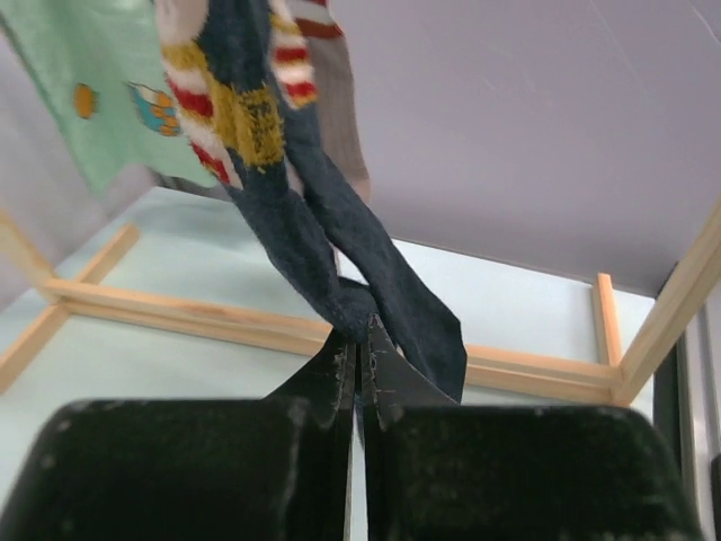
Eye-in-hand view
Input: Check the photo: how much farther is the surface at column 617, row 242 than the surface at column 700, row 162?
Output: 3.4 in
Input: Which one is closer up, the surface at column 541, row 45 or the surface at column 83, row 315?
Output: The surface at column 541, row 45
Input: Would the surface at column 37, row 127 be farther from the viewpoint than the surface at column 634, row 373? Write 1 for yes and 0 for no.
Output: 1
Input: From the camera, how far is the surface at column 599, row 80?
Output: 15.0 in
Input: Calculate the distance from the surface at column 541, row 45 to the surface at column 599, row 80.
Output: 2.3 in
